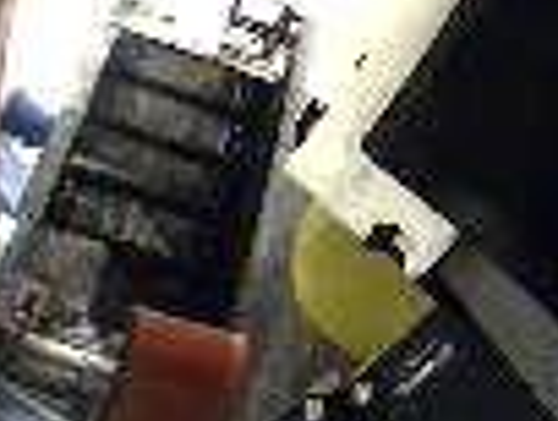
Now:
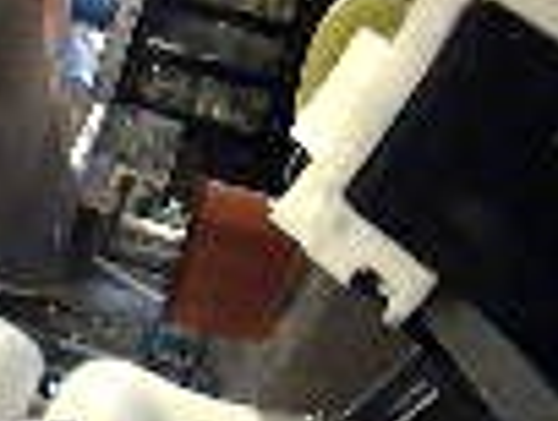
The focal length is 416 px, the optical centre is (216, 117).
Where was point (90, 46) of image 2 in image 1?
[13, 159]
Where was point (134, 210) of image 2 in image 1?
[48, 334]
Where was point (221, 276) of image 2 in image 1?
[150, 405]
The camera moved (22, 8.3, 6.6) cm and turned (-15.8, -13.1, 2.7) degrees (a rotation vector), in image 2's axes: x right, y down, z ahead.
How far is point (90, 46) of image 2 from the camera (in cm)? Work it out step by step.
Same point in image 1: (13, 159)
Lens distortion: too large to triangulate
Depth by eye ≈ 394.7 cm
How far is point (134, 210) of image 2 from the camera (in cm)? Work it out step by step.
Same point in image 1: (48, 334)
Lens distortion: too large to triangulate
Depth by eye ≈ 524.6 cm
